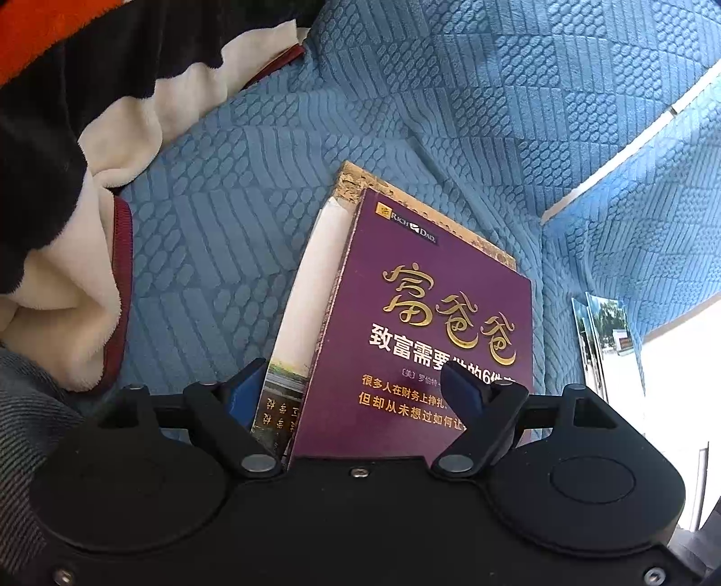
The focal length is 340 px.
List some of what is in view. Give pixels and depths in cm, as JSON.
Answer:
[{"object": "larger pale book", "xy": [306, 289], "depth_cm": 18.4}]

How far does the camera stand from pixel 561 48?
226mm

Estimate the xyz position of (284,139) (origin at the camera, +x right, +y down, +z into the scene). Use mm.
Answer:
(-59, -115, 243)

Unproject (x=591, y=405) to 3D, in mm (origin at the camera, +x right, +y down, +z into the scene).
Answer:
(67, 35, 77)

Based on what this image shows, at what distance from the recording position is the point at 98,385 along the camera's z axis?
0.421 feet

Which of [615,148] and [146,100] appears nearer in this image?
[146,100]

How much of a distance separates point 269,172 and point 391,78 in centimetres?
18.3

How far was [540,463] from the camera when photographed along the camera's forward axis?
0.054m

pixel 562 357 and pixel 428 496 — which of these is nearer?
pixel 428 496

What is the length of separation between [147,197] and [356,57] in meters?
0.244

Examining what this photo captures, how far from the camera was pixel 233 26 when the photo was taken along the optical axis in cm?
17.8

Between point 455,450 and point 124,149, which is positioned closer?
point 455,450

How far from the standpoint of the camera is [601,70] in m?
0.224

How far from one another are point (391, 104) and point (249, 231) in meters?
0.220

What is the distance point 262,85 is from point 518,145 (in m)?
0.275

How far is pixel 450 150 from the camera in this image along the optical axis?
336 millimetres

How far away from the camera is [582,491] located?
0.044 metres

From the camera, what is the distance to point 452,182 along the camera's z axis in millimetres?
308
